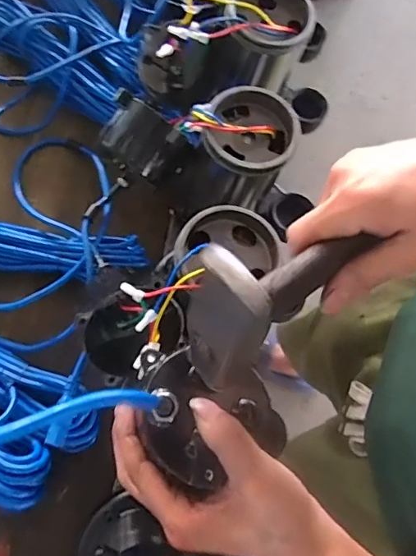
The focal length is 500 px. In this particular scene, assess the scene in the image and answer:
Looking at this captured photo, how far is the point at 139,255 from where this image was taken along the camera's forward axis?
21.85 inches

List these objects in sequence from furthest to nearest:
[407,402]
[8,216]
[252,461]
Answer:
1. [8,216]
2. [407,402]
3. [252,461]

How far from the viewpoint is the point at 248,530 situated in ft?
1.066

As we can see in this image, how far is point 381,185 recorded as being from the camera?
0.899ft

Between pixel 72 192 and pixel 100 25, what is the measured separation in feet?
0.795

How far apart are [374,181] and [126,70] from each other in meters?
0.445

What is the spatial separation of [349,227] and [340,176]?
3.1 centimetres

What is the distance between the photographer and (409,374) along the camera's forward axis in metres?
0.454

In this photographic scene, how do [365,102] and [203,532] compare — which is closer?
[203,532]

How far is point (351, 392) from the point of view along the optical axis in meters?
0.540

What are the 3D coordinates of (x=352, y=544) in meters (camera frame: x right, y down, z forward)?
(0.088, 0.164, 0.347)

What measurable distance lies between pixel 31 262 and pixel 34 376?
4.83 inches

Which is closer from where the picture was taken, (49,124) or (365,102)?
(49,124)

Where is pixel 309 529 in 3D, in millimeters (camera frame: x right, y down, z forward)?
(59, 149, 330)

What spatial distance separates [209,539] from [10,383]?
10.72 inches

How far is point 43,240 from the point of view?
1.794 ft

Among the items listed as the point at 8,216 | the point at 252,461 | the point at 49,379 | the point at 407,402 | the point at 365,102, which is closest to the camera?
the point at 252,461

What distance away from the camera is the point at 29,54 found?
623 mm

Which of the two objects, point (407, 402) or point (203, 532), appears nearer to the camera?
point (203, 532)

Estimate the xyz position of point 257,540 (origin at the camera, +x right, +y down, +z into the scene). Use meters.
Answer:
(0.027, 0.156, 0.326)

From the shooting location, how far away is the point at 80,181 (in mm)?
609

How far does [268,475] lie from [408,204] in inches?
6.94

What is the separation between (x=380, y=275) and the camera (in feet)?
0.964
